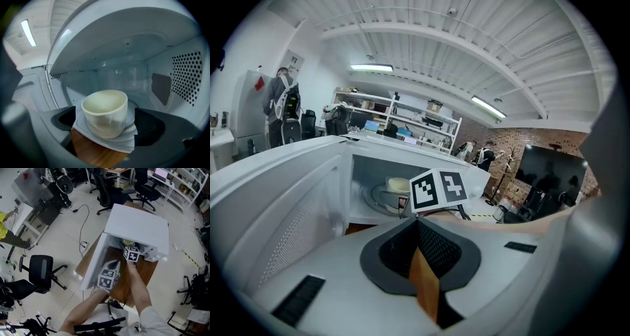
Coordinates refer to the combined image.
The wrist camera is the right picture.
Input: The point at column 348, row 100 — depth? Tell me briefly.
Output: Looks like 241cm.
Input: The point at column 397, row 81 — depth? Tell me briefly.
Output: 255cm, roughly.
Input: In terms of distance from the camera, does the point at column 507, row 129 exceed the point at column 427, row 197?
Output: yes
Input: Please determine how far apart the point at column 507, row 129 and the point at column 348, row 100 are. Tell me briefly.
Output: 528cm or so.
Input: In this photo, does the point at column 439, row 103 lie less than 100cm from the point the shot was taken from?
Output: no
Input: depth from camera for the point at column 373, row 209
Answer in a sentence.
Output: It's about 27cm away.
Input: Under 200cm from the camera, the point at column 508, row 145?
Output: no
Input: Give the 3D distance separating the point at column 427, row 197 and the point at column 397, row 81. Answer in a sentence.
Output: My estimate is 371cm.
